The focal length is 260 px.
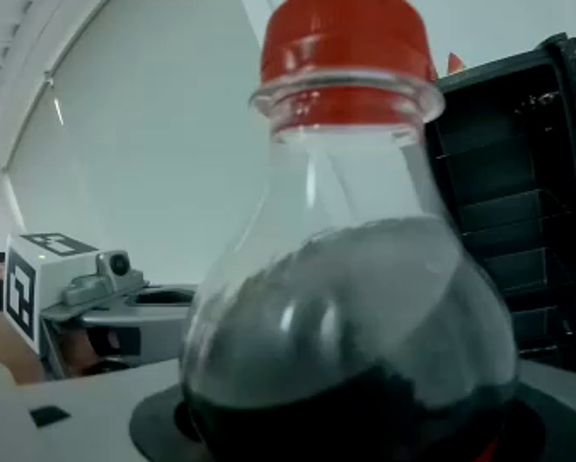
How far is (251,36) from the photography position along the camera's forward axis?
0.901m

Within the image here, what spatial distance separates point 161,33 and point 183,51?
18.5 cm

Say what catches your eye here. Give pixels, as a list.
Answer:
- cola bottle (353, 353)

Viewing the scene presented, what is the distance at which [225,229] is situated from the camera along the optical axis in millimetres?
1289

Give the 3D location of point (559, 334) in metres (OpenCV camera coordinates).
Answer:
(0.908, 0.388, 0.540)

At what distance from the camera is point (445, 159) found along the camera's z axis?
70.5 cm

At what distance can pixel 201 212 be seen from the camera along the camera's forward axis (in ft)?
4.257

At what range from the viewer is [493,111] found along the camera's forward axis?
0.572 m

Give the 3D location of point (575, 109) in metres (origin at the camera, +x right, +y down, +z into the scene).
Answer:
(0.530, -0.241, 0.266)

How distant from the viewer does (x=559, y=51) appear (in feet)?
0.794

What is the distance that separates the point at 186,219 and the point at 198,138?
1.355 ft

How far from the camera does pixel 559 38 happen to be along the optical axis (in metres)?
0.227

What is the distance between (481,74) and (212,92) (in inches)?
39.98

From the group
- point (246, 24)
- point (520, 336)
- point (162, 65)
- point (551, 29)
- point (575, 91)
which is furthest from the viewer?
point (162, 65)

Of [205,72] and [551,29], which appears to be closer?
[551,29]

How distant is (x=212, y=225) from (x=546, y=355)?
1.568 meters

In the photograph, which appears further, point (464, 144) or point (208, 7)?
point (208, 7)

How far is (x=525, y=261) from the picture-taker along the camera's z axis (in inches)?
26.76
